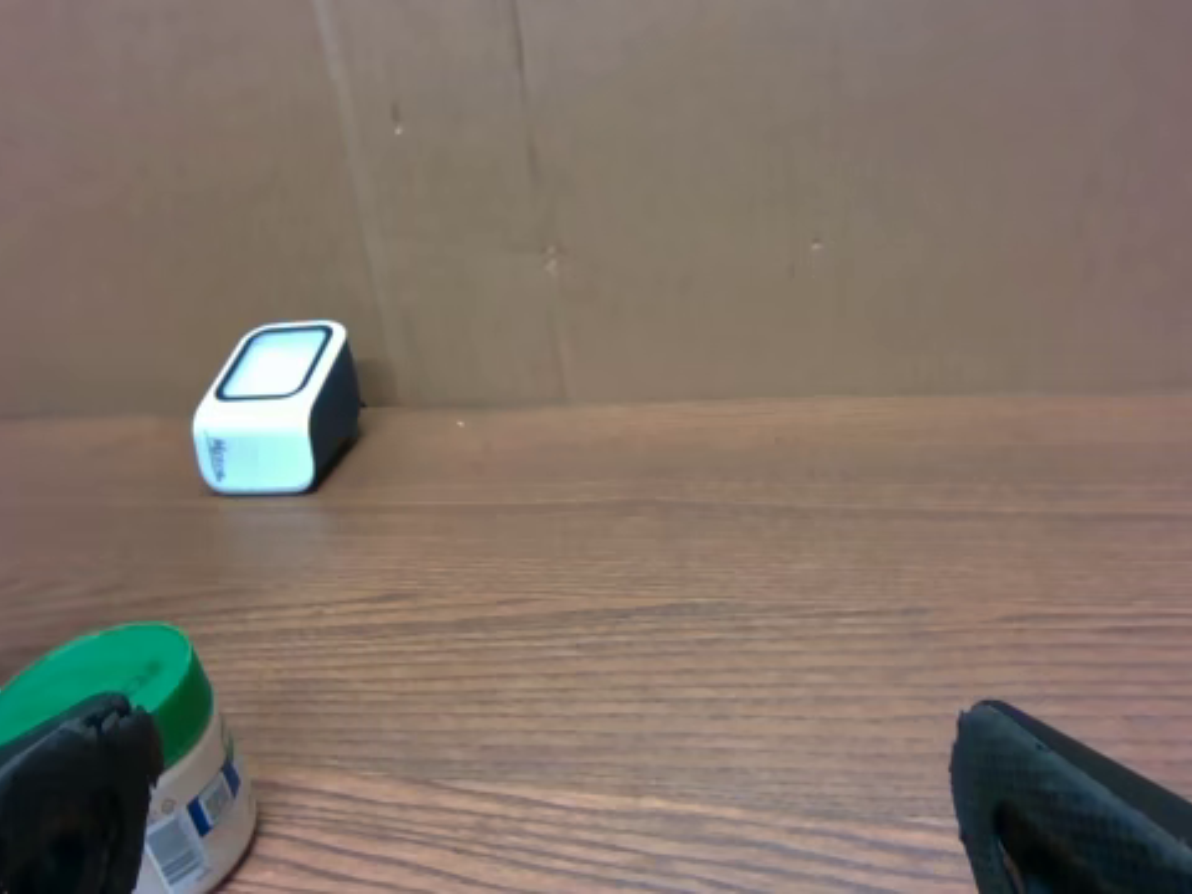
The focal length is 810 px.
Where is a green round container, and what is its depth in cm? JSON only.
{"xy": [132, 659], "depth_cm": 27.8}
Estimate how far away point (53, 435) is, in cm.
73.2
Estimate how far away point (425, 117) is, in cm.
58.1
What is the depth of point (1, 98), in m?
0.65
